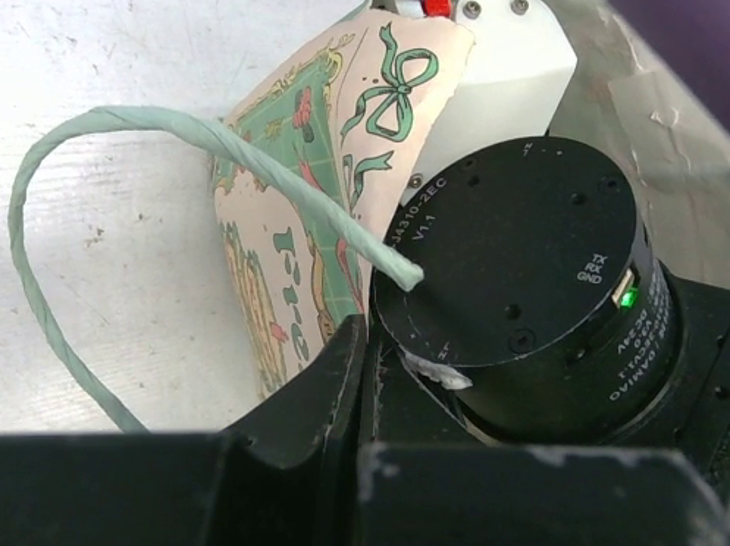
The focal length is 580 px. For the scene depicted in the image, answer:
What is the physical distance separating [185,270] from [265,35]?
0.513ft

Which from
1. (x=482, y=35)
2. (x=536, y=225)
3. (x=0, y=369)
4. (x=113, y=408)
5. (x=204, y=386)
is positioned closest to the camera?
(x=536, y=225)

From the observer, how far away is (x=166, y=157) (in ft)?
1.13

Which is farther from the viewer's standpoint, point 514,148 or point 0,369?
point 0,369

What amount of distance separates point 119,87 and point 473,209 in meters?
0.27

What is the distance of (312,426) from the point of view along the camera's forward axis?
0.266 ft

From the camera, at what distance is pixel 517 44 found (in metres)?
0.18

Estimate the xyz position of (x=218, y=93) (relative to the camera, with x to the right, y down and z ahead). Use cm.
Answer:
(-9.0, -11.0, 35.6)

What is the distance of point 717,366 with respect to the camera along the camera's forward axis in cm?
13.2

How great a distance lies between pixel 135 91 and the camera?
33.3 centimetres

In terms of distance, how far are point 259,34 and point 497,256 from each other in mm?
300

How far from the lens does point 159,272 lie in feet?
1.15

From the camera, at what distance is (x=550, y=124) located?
218 mm

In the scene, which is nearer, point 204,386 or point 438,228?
point 438,228

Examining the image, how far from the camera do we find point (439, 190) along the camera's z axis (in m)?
0.14

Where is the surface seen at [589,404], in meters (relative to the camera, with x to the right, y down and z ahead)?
(0.046, 0.027, 0.116)

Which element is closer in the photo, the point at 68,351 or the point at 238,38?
the point at 68,351

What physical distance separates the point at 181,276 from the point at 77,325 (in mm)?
63

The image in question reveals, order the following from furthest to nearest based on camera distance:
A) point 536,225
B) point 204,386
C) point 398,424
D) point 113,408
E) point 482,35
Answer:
point 204,386 > point 113,408 > point 482,35 > point 536,225 > point 398,424

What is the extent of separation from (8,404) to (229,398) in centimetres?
12.2

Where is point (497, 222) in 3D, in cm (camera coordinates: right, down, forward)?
(2.9, -1.1, 12.5)

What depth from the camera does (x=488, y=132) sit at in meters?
0.19

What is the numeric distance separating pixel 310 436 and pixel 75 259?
295 millimetres
